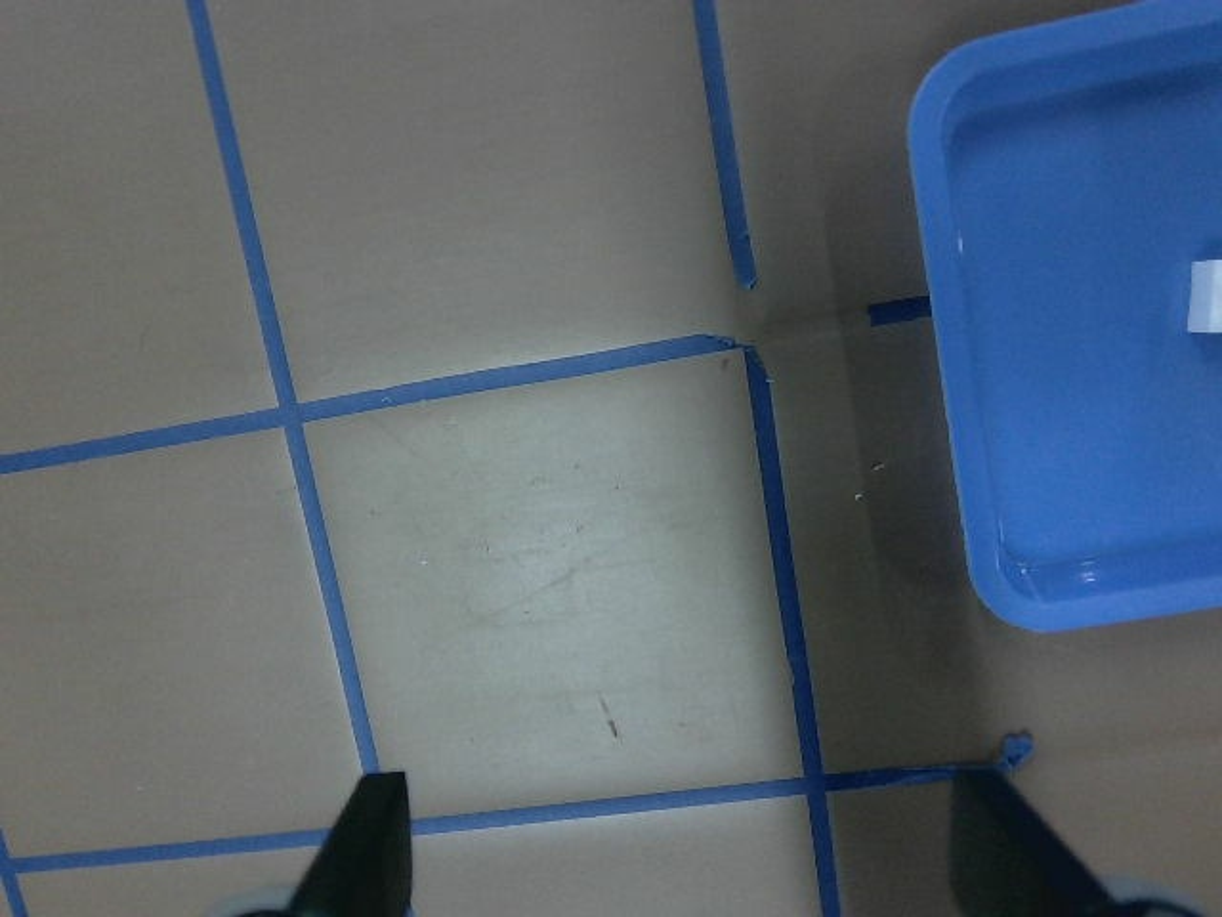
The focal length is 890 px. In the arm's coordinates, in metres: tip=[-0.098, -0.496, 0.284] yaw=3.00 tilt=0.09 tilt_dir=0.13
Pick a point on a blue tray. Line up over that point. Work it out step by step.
Blue tray: pixel (1066, 138)
Where the gripper would land: (694, 495)
Offset right in the picture ≈ 0.170 m
Offset up in the picture ≈ 0.166 m
Picture right, in the arm's axes = (cos(yaw), sin(yaw)) = (cos(3.00), sin(3.00)) = (-0.990, 0.141)
Picture up, in the arm's axes = (-sin(yaw), cos(yaw)) = (-0.141, -0.990)
Move = offset right × picture right + offset up × picture up = 0.170 × (-0.990, 0.141) + 0.166 × (-0.141, -0.990) = (-0.192, -0.140) m
New position = tip + move = (-0.098, -0.496) + (-0.192, -0.140) = (-0.290, -0.636) m
Distance to move = √((-0.192)² + (-0.140)²) = 0.238 m
Lined up before moving (within 0.02 m)? 0.238 ≥ 0.02, so no
